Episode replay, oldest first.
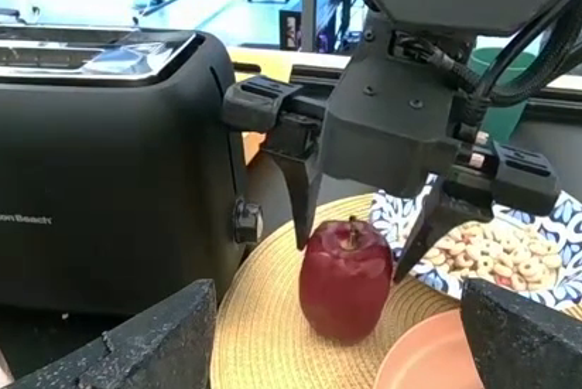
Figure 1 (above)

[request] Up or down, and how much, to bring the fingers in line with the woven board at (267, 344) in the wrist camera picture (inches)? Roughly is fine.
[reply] 5 down
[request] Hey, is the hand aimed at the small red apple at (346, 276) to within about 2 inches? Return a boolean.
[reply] False
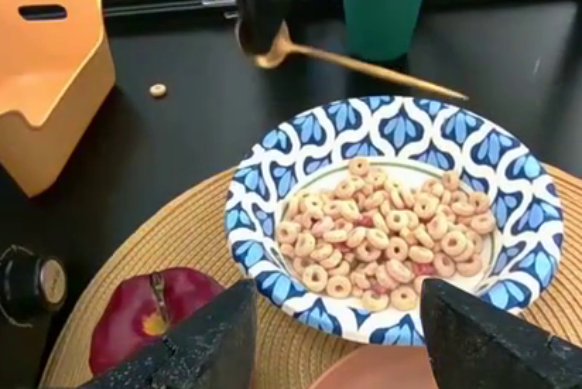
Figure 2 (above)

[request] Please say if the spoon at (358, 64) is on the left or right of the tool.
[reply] right
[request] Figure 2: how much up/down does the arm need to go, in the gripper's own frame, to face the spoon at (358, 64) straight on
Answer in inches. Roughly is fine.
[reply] 2 up
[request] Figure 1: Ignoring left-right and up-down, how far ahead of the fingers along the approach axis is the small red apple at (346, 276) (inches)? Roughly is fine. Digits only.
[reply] 6
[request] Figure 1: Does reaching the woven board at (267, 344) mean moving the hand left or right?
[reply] left
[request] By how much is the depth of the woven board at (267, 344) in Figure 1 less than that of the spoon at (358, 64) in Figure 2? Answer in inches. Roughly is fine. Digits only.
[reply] 4
